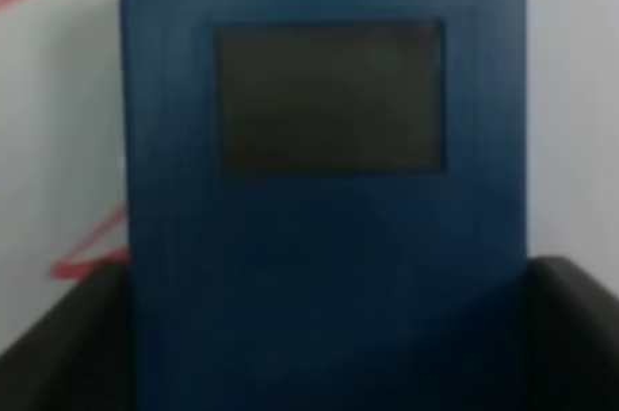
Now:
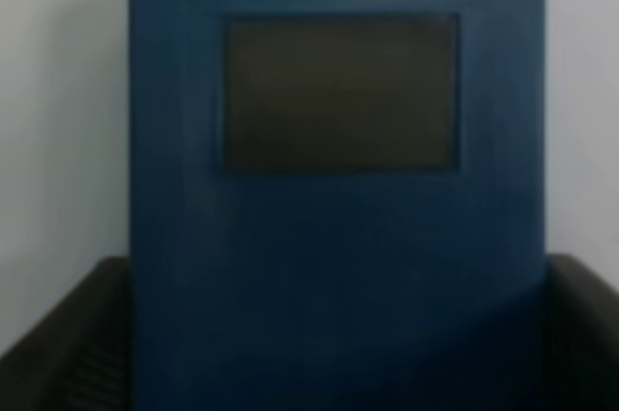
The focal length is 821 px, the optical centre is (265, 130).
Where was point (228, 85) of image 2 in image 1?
moved
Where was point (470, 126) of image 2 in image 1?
moved
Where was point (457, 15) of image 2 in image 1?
moved
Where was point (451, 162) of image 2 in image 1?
moved
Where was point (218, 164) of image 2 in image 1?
moved
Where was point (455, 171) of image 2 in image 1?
moved
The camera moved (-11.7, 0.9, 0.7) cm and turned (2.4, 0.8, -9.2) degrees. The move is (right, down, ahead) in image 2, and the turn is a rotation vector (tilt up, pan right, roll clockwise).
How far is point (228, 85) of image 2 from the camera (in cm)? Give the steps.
In image 1: it moved, so can't triangulate
Estimated depth ≈ 10.3 cm
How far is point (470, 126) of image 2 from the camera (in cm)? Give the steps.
In image 1: it moved, so can't triangulate
Estimated depth ≈ 10.3 cm
